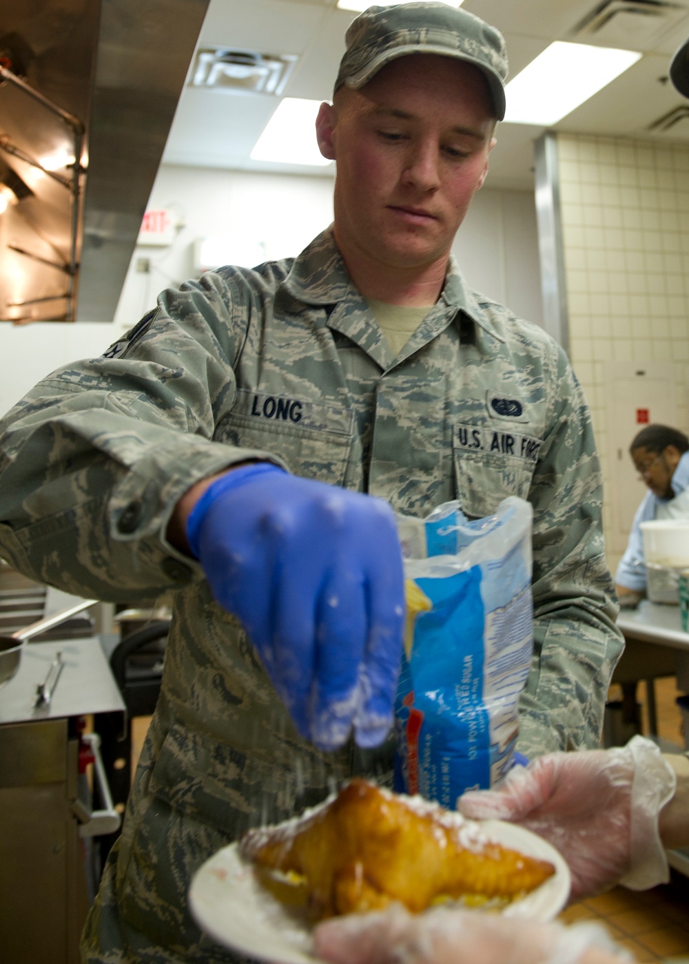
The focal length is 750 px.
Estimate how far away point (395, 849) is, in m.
0.564
